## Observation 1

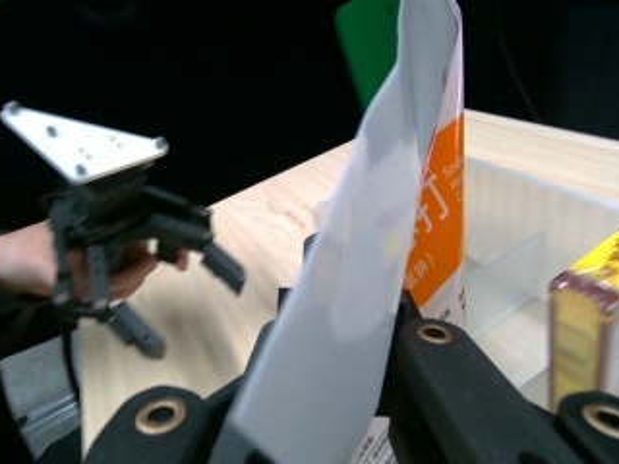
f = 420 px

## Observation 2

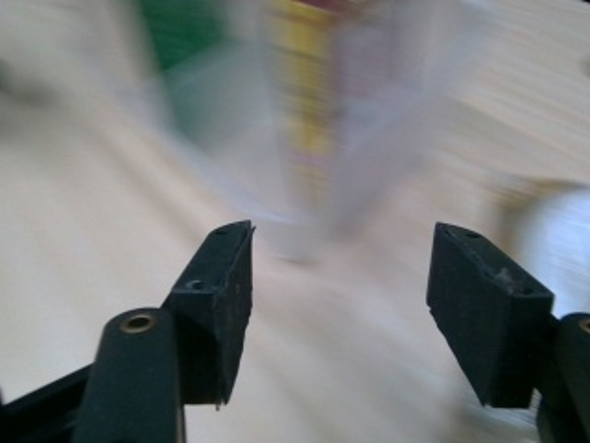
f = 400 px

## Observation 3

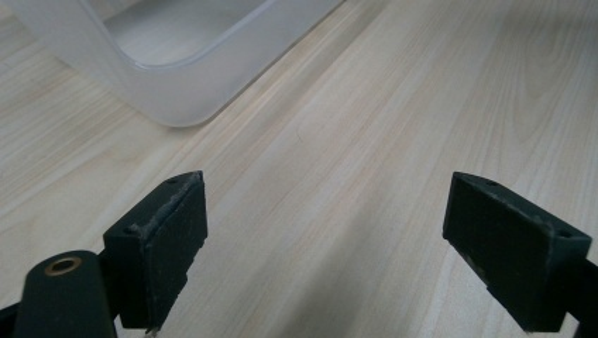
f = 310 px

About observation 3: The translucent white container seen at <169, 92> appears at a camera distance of fourteen centimetres.
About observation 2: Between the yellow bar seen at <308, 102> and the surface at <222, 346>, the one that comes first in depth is the surface at <222, 346>.
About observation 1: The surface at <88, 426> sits thirty-two centimetres from the camera.
